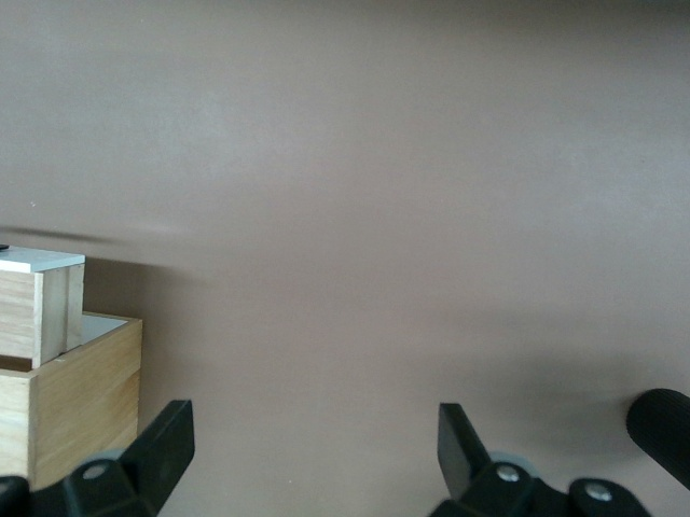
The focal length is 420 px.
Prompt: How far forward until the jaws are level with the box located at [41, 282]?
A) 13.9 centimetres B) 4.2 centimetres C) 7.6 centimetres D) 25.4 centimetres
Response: D

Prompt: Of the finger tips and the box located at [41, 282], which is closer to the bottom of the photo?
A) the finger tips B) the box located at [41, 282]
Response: A

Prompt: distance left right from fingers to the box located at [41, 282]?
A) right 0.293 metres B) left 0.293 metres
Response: B

